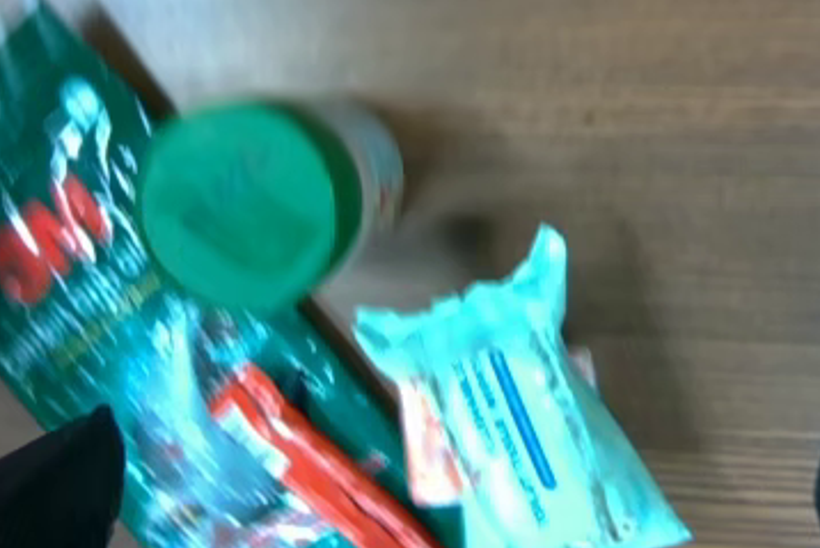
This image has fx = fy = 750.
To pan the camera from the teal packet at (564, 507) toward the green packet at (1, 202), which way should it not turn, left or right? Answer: right
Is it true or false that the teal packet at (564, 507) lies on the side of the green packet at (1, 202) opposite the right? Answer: false
